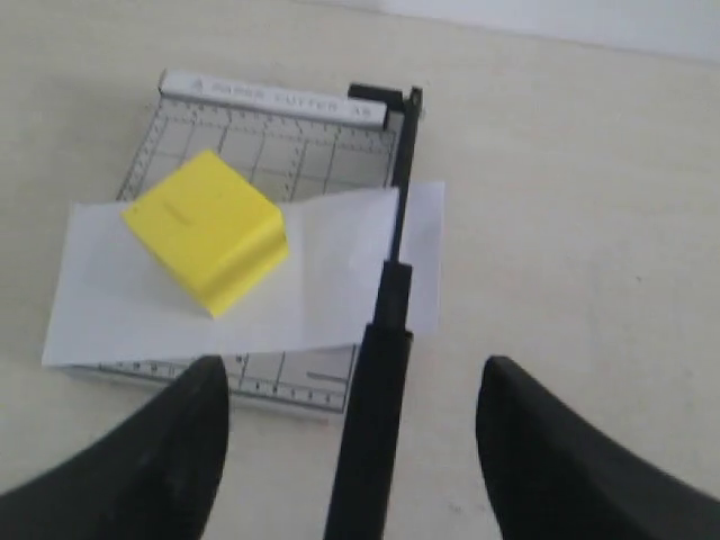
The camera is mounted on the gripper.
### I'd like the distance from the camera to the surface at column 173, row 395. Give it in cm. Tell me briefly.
Approximately 9.6 cm.

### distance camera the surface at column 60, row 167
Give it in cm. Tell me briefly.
Roughly 42.3 cm from the viewpoint.

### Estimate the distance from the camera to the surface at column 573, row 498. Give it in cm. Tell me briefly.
It's about 7.6 cm away.

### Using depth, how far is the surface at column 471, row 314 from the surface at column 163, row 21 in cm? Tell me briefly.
Approximately 36.3 cm.

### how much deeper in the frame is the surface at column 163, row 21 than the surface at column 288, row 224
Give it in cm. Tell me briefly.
Roughly 12.8 cm.

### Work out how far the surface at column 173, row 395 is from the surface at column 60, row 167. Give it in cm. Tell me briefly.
About 38.6 cm apart.

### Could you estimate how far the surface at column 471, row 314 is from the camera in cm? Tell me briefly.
Close to 37.8 cm.

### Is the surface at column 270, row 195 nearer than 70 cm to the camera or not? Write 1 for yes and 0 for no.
1

